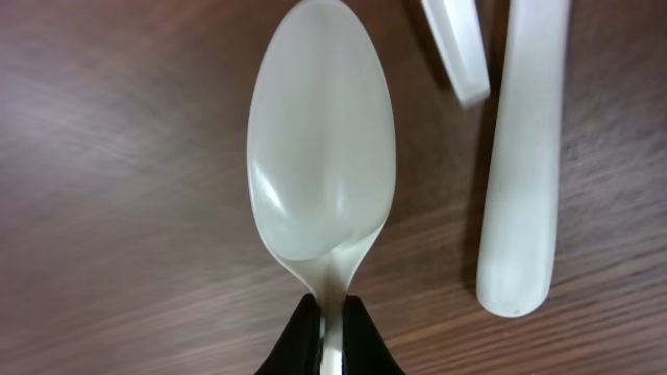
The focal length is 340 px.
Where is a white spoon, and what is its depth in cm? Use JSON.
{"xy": [320, 123], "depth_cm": 9.2}
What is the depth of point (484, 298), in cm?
11.5
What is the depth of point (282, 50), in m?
0.087
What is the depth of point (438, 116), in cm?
9.5
